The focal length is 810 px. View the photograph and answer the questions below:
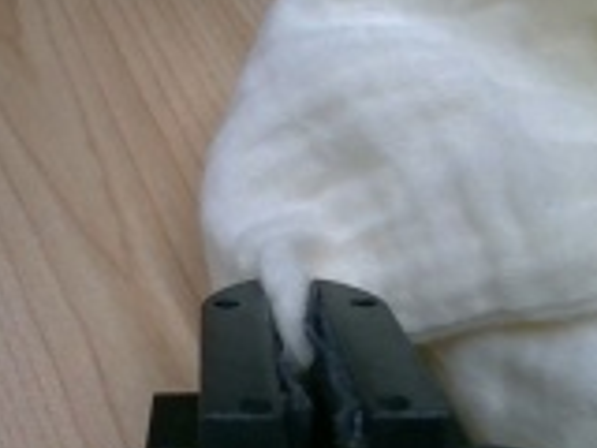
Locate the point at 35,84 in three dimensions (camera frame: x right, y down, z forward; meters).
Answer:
(-0.046, -0.024, 0.140)

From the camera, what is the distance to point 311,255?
0.102 metres

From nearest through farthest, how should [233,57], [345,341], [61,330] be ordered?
[345,341] → [61,330] → [233,57]

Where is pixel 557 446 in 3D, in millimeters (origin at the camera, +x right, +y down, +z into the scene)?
(29, 25, 91)

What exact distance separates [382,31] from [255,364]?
5.7cm

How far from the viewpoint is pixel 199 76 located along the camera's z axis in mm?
141

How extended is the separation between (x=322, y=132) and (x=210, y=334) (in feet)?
0.114

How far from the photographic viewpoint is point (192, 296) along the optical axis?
0.116 metres

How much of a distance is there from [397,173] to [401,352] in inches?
1.10

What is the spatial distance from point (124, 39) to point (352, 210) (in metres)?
0.063

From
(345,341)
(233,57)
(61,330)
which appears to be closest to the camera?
(345,341)

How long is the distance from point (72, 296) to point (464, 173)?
60 millimetres

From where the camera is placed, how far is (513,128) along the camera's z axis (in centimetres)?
10.3

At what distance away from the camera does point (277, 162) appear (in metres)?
0.110

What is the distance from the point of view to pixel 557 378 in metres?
0.093

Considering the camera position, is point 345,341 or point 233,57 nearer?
point 345,341

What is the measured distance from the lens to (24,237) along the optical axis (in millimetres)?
125

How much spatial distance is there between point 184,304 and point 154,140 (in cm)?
3.2

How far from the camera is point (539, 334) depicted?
94 millimetres

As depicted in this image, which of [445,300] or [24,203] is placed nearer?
[445,300]

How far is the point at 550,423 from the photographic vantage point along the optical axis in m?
0.092

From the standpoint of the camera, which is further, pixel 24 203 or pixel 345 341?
pixel 24 203

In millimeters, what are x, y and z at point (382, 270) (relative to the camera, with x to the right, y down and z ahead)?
(10, 6, 100)
